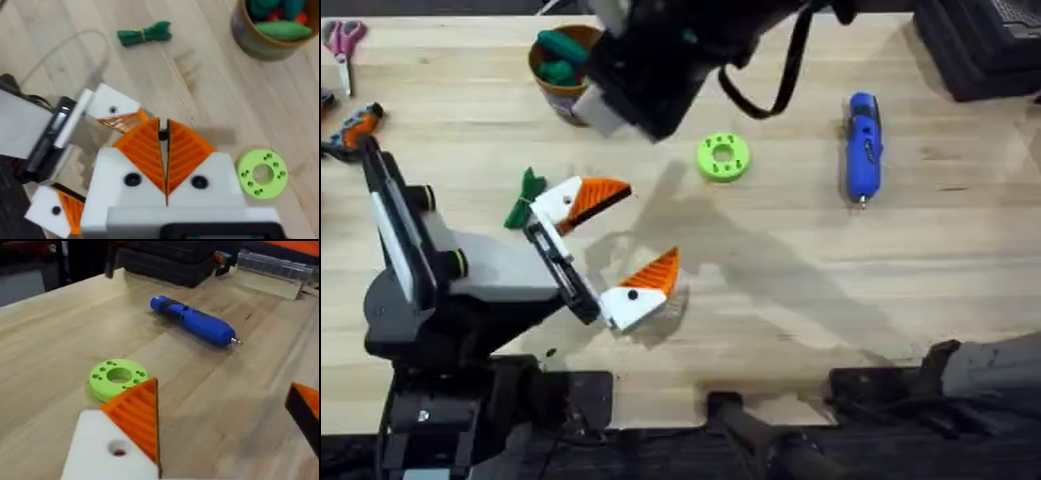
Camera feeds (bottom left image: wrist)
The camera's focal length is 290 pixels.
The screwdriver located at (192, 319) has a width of 46 mm.
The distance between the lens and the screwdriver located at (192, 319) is 564 mm.
